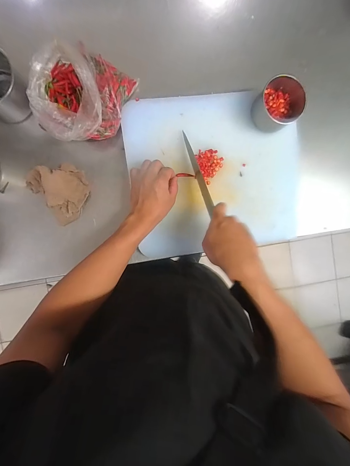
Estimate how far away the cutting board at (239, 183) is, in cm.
51.3
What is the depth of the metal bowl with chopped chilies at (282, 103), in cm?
47.5
